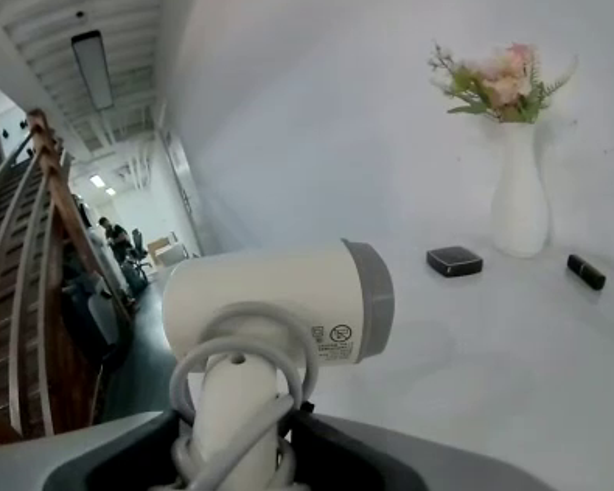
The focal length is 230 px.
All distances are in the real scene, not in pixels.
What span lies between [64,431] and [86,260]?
1611mm

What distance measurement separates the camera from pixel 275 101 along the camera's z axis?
893 mm

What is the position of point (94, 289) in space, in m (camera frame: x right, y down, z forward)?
(-1.485, 0.253, 1.203)

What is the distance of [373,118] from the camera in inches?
24.71

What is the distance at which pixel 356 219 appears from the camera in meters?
0.798

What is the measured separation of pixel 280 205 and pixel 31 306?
4.823ft

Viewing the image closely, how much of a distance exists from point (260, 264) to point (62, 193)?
2397mm

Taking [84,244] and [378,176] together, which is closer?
[378,176]

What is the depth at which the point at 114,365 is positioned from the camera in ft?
3.739

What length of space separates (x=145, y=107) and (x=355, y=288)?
3.726m

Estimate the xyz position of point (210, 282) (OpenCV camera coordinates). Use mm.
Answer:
(-46, 17, 105)

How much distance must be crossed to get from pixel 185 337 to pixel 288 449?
0.234ft

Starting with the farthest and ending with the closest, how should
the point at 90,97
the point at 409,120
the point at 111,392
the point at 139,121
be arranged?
the point at 139,121 → the point at 90,97 → the point at 111,392 → the point at 409,120

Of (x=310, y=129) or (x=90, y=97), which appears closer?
(x=310, y=129)

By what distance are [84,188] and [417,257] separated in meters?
5.100

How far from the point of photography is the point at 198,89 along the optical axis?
137.0 centimetres

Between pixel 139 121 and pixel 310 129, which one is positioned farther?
pixel 139 121

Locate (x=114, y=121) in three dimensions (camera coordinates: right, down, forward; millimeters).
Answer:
(-2411, -1850, 2419)

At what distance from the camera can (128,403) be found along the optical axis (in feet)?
2.852

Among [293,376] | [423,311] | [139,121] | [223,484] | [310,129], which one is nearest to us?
[223,484]

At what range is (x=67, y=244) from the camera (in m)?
1.408

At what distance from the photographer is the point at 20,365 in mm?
334

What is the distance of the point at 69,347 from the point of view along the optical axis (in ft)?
2.608
